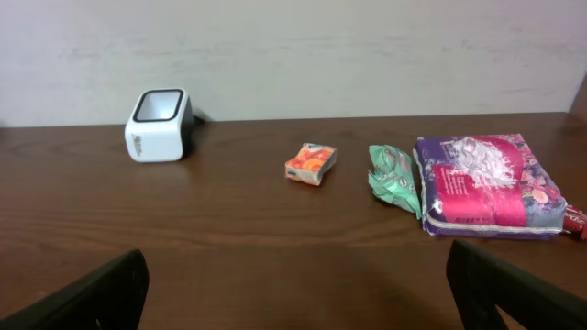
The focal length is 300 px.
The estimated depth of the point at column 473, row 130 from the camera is 553 mm.
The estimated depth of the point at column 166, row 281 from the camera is 291 mm.
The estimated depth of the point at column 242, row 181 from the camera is 435 mm.
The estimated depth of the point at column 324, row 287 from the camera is 280 mm.
